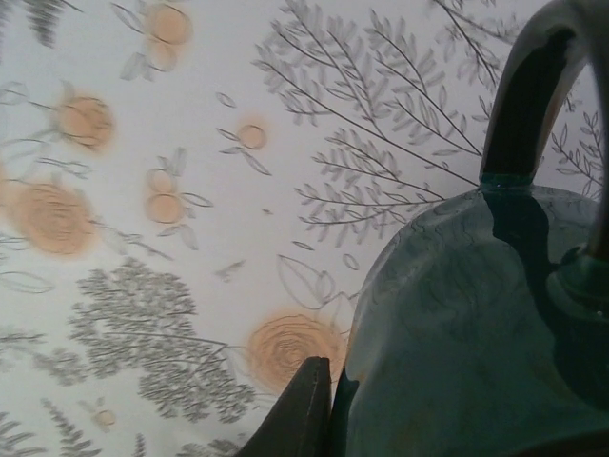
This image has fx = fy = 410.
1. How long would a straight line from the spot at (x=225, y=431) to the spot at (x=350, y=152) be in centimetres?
13.4 centimeters
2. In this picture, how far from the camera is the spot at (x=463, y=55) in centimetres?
12.7 centimeters
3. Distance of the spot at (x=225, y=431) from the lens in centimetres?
18.4 centimeters
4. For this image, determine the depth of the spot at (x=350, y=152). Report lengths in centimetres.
14.1 centimeters
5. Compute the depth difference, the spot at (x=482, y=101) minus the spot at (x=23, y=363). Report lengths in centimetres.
-5.2 centimeters
